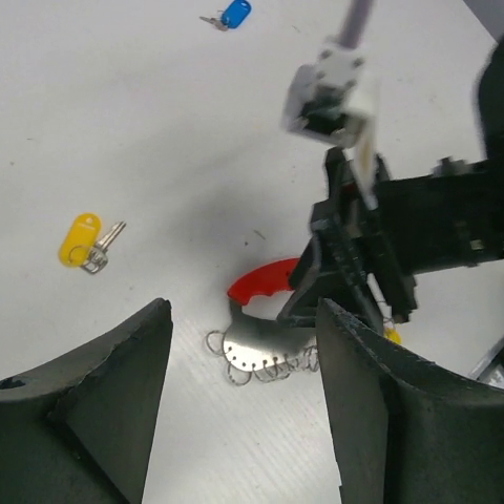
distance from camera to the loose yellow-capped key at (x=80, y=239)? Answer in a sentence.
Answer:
The estimated depth of the loose yellow-capped key at (x=80, y=239) from the camera is 0.338 m.
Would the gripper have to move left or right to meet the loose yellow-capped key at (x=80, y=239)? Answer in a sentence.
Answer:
The loose yellow-capped key at (x=80, y=239) lies to the gripper's left.
